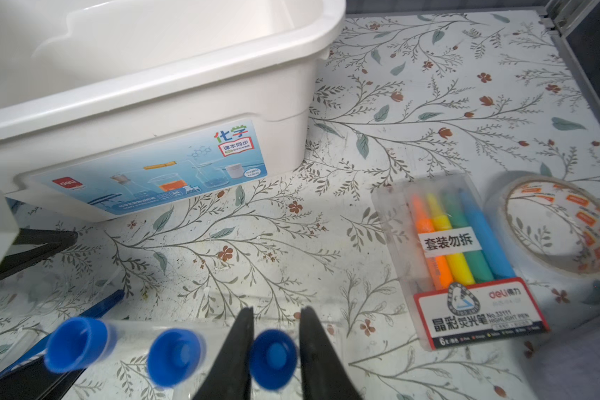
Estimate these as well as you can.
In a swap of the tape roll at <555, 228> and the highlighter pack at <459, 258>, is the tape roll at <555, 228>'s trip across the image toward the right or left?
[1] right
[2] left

[2]

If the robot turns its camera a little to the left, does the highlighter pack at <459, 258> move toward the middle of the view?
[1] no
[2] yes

[1]

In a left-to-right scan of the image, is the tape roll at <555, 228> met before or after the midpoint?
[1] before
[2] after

[2]

